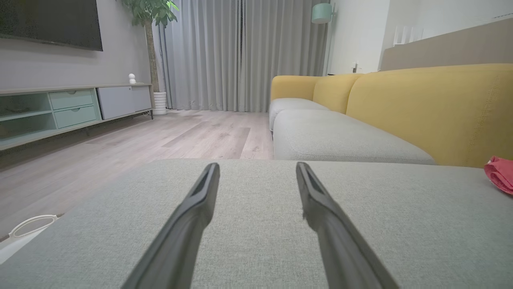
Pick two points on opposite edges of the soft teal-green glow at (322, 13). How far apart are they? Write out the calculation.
Actual span ≈ 27.8 cm
Opposite edges: (312, 13), (331, 13)
Span in the image = 331 - 312 = 19 px
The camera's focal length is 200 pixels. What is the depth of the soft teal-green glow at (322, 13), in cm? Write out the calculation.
Depth = focal length · actual span / span in the image = 200 · 27.8 / 19 = 292.6 cm
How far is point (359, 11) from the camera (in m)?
2.143
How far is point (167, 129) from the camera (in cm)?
236.1
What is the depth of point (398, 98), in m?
0.999
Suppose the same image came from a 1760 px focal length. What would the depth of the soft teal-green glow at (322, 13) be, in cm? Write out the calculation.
Depth = focal length · actual span / span in the image = 1760 · 27.8 / 19 = 2575.2 cm
